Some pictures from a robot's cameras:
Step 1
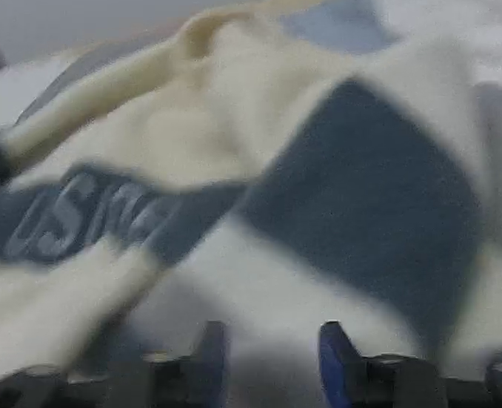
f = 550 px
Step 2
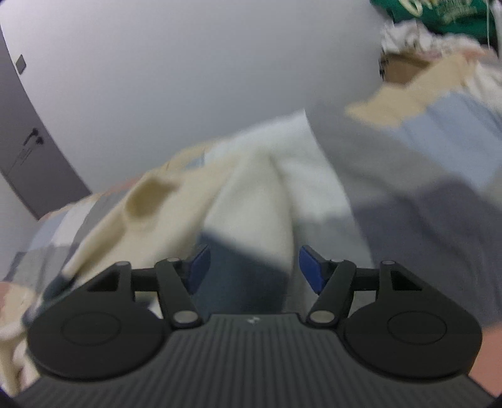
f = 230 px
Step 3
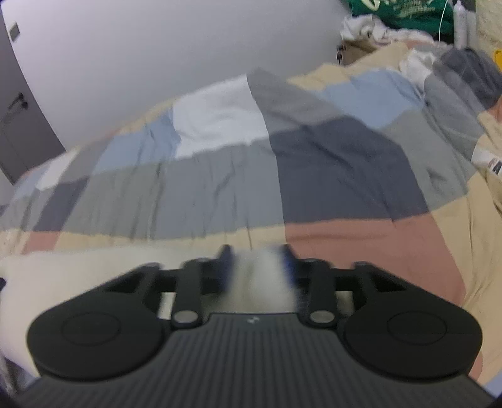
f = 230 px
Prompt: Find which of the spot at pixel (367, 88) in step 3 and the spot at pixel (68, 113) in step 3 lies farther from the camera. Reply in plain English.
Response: Measured from the camera, the farther of the spot at pixel (367, 88) in step 3 and the spot at pixel (68, 113) in step 3 is the spot at pixel (68, 113) in step 3.

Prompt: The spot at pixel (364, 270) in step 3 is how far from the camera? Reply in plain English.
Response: Measured from the camera, the spot at pixel (364, 270) in step 3 is 8.1 centimeters away.

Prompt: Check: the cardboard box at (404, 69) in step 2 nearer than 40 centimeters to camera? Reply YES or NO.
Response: NO.

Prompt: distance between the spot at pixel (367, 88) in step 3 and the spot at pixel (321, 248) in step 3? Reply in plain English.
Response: The 3D distance between the spot at pixel (367, 88) in step 3 and the spot at pixel (321, 248) in step 3 comes to 33.2 centimeters.

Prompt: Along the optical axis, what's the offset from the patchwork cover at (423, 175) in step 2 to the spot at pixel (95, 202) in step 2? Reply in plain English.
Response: The spot at pixel (95, 202) in step 2 is farther from the camera than the patchwork cover at (423, 175) in step 2 by 36.2 centimeters.

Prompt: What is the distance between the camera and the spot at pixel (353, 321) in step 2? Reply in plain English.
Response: Seen from the camera, the spot at pixel (353, 321) in step 2 lies at a depth of 5.2 centimeters.

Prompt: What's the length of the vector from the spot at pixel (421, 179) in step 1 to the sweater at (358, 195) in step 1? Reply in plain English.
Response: The 3D distance between the spot at pixel (421, 179) in step 1 and the sweater at (358, 195) in step 1 comes to 2.7 centimeters.

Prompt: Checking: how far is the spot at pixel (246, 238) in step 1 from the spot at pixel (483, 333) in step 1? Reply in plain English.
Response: The spot at pixel (246, 238) in step 1 and the spot at pixel (483, 333) in step 1 sit about 10.0 centimeters from each other.

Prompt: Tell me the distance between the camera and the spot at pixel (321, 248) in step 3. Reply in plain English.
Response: The distance from the camera to the spot at pixel (321, 248) in step 3 is 21.5 centimeters.

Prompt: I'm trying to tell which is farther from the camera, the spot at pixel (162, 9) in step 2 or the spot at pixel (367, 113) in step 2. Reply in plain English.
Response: Ranking the spot at pixel (162, 9) in step 2 and the spot at pixel (367, 113) in step 2 by depth, the farther comes out as the spot at pixel (162, 9) in step 2.

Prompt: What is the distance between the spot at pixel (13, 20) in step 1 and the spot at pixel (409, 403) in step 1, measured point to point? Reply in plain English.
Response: A straight line from the spot at pixel (13, 20) in step 1 to the spot at pixel (409, 403) in step 1 would be 141.3 centimeters long.

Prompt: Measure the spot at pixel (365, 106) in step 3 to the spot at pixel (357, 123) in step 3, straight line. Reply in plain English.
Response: Measured in 3D, the distance from the spot at pixel (365, 106) in step 3 to the spot at pixel (357, 123) in step 3 is 7.6 centimeters.

